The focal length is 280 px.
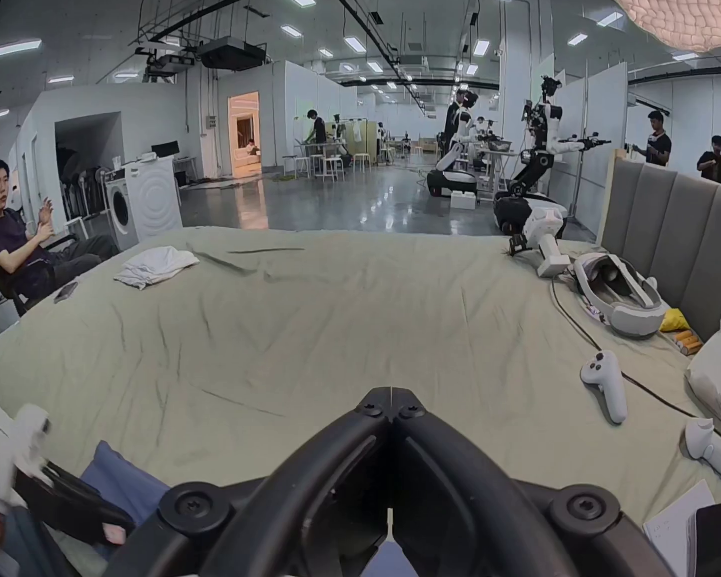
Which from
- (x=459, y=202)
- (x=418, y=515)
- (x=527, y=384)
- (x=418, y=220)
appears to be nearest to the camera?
(x=418, y=515)

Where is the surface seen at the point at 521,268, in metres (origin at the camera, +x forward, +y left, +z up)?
(0.709, -0.449, 0.050)

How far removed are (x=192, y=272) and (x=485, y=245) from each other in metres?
0.927

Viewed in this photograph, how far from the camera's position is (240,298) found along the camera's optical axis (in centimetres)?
62.8

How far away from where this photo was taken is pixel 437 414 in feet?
1.152

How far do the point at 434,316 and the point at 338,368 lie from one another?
0.221 metres

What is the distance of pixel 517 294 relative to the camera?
59.2cm

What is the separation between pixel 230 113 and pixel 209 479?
27.174 ft

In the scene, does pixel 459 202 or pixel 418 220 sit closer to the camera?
pixel 418 220

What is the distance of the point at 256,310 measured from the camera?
586mm

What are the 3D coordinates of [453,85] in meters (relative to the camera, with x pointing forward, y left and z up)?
(5.455, -2.139, 4.931)

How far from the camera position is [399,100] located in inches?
232.99

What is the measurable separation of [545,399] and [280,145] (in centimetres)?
747.7

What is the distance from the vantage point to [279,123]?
6.145m

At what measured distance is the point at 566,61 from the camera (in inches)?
149.83

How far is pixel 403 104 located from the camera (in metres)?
5.925

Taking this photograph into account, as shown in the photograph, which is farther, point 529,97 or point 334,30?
point 334,30

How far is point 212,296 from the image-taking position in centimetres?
63.9

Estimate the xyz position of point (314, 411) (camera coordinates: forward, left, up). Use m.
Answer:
(0.367, 0.065, -0.168)

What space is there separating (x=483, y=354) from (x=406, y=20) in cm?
820.7

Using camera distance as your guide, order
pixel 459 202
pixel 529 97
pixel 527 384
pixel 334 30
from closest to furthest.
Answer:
pixel 527 384
pixel 459 202
pixel 529 97
pixel 334 30

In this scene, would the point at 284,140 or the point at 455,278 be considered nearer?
the point at 455,278

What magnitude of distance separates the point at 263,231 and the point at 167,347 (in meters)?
0.695
